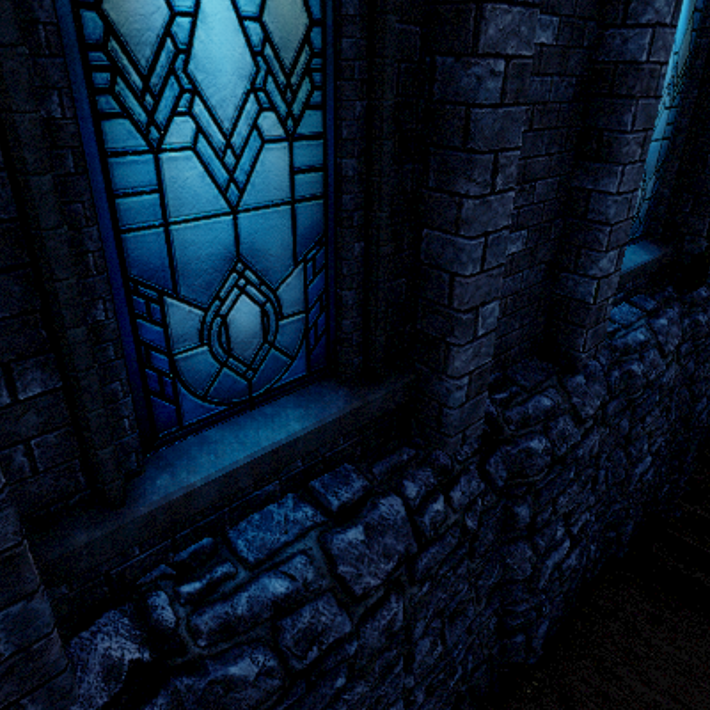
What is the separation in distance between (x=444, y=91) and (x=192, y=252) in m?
1.69

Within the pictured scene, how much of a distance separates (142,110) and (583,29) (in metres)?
3.46

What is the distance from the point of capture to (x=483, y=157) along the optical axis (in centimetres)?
318

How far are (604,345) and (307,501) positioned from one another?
13.0ft

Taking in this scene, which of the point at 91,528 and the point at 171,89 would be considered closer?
the point at 171,89

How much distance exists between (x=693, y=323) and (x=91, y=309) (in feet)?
24.3

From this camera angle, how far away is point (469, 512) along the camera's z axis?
4.46m

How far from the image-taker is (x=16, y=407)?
236 centimetres

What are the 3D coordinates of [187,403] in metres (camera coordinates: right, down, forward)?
(-0.87, 0.26, 3.01)

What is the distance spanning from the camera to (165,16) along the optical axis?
7.51ft

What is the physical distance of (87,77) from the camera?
7.15 ft

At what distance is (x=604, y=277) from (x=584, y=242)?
14.4 inches

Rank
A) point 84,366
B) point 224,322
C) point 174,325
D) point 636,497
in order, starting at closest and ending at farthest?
point 84,366 < point 174,325 < point 224,322 < point 636,497

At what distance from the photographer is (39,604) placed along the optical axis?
2.25 m

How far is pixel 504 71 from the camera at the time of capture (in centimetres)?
305

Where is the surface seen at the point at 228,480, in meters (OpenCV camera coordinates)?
(-0.67, 0.67, 3.07)

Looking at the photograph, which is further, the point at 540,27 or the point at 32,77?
the point at 540,27

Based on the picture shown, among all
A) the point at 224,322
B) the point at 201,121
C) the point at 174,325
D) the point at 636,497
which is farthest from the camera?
the point at 636,497

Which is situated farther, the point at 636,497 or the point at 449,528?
the point at 636,497

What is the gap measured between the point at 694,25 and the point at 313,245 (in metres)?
5.18

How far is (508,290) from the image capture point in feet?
15.6

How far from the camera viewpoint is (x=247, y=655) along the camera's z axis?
3.11 m

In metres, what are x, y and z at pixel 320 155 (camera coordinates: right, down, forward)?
(-0.18, -1.07, 3.04)
